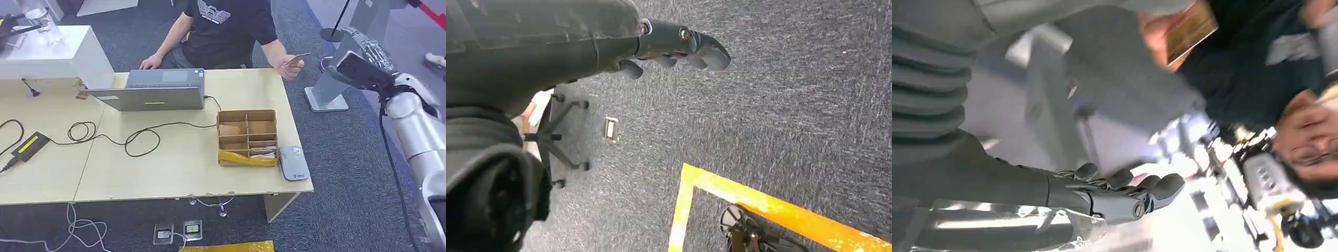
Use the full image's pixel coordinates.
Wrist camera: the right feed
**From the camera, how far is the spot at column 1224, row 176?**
Close to 1.749 m.

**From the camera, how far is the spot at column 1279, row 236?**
Close to 1.517 m.

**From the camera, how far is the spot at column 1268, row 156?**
Close to 1.585 m.

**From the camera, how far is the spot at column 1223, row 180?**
Close to 1.750 m.

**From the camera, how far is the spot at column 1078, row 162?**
Close to 1.171 m.

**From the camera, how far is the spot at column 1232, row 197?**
Close to 1.687 m.

